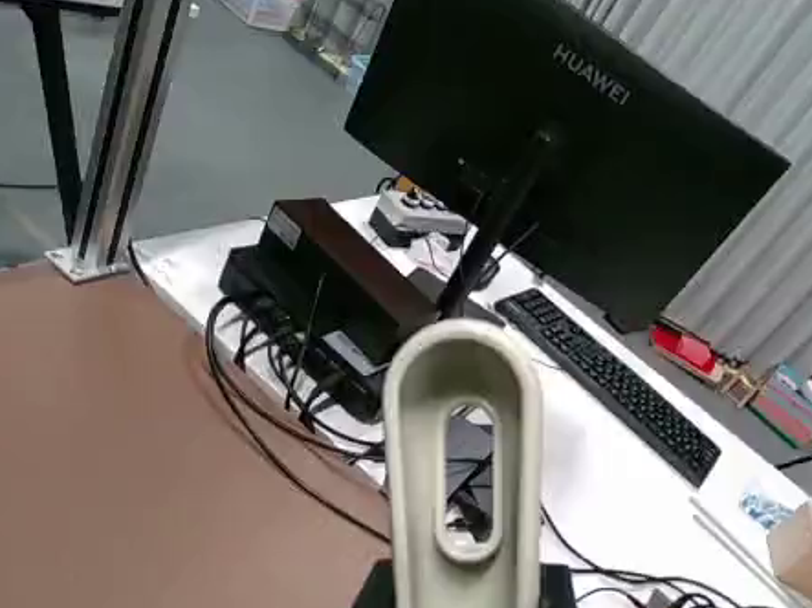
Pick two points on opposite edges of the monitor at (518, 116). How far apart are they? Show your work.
Actual span ≈ 51.9 cm
Edges: (387, 21), (710, 254)
Span in the image = √((710 − 387)² + (254 − 21)²) = 398 px
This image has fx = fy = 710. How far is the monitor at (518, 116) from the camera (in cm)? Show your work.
Depth = focal length × actual span / span in the image = 710 × 51.9 / 398 = 92.6 cm
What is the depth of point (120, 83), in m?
0.665
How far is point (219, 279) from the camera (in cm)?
87.2
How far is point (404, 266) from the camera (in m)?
1.137
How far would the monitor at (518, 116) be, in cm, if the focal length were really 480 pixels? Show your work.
Depth = focal length × actual span / span in the image = 480 × 51.9 / 398 = 62.6 cm
